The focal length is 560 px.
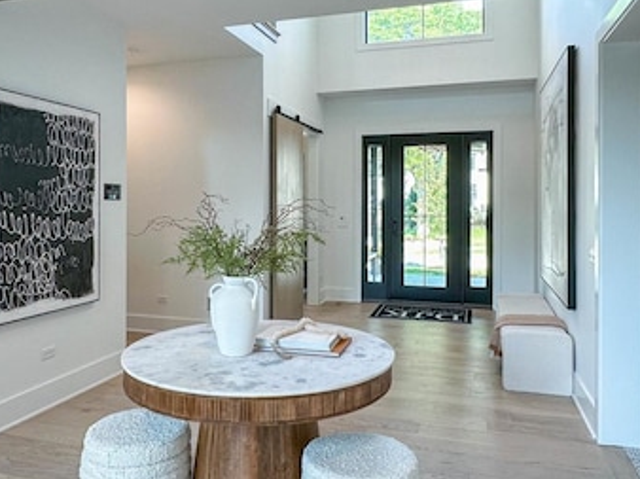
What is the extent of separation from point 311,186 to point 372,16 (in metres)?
2.28

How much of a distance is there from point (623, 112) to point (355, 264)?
4734 mm

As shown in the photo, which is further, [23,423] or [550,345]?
[550,345]

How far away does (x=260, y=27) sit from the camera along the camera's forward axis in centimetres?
507

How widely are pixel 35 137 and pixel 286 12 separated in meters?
1.80

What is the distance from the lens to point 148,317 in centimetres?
549

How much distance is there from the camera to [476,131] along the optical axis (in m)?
7.06

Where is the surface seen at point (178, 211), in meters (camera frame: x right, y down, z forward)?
(-1.40, -0.29, 5.43)

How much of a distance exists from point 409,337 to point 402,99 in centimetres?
326

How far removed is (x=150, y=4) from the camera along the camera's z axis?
3570 mm

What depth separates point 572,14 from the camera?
3890 millimetres

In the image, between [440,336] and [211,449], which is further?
[440,336]

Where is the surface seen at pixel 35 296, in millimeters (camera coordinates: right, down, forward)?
(-1713, 332, 3292)

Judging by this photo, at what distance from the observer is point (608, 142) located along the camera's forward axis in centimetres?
302

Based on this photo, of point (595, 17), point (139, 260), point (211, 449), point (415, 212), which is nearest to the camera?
point (211, 449)

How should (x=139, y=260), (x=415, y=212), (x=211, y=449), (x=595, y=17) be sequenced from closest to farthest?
1. (x=211, y=449)
2. (x=595, y=17)
3. (x=139, y=260)
4. (x=415, y=212)

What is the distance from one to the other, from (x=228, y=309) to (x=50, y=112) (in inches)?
79.9

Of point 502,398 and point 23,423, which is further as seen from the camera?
point 502,398

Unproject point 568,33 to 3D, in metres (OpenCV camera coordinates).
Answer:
(1.77, -1.49, 4.04)

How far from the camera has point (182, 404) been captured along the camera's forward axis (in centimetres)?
183

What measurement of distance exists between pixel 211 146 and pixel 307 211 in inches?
78.3

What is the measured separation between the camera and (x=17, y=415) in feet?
10.8

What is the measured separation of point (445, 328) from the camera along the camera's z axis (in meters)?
5.95
